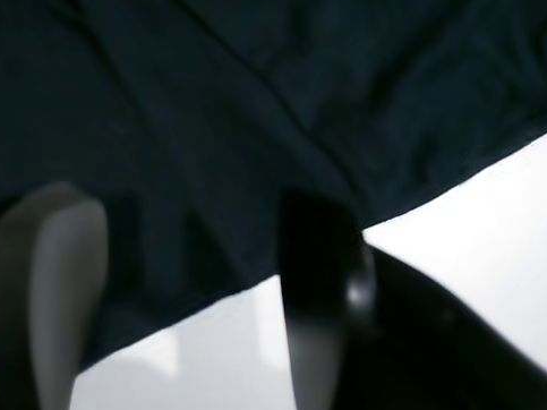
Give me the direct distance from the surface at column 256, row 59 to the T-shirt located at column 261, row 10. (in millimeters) 21mm
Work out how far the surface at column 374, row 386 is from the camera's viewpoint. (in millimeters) 86mm
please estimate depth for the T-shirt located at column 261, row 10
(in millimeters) 267mm
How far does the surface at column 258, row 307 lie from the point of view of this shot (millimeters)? 256mm
